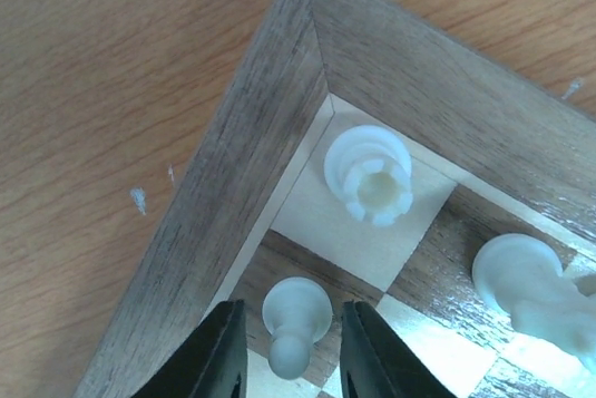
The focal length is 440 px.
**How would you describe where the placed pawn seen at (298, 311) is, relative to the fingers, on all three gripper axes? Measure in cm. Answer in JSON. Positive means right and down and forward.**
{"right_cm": 0.1, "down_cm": -0.4, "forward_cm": 0.1}

